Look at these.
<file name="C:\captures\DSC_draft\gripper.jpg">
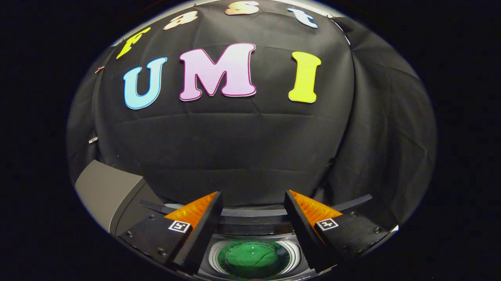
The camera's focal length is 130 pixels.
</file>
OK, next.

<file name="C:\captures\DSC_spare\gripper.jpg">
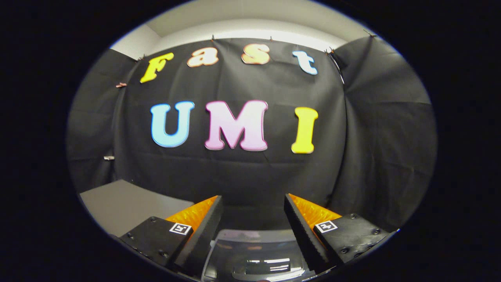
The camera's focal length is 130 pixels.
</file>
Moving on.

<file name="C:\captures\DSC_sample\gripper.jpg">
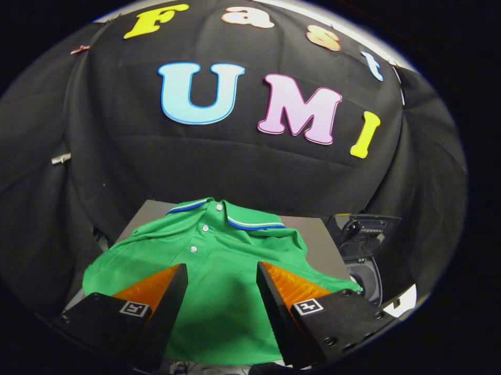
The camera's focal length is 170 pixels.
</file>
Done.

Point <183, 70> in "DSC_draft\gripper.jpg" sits 41.3 cm from the camera.
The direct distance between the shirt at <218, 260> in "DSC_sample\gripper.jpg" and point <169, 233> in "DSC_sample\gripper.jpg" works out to 7.5 cm.
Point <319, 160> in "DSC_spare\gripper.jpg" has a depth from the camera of 73.8 cm.
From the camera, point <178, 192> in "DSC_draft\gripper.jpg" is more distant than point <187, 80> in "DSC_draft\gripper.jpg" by 28.6 cm.
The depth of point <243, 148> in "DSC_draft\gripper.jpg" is 62.0 cm.
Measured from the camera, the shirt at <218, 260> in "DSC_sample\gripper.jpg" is 18.2 cm away.
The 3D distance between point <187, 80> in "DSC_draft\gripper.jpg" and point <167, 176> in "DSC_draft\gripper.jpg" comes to 65.2 cm.
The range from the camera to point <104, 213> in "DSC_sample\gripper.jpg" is 67.3 cm.
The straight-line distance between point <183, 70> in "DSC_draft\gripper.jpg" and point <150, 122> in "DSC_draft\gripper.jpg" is 34.5 cm.
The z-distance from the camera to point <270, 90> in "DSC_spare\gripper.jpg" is 68.3 cm.
